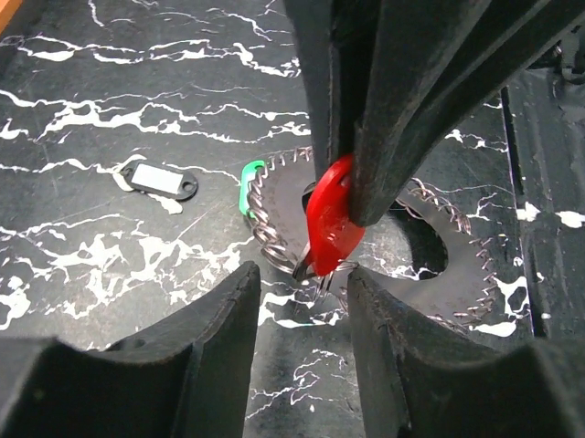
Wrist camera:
Estimate the distance between the camera and pixel [553, 229]. Give it in inches.
~11 in

Pixel [367, 35] and pixel [514, 118]: which is further from the camera?
pixel [514, 118]

What's the camera depth reading for pixel [65, 65]? Give it in inches.
~12 in

Need the closer of pixel [148, 238] and pixel [175, 351] to the camera.
pixel [175, 351]

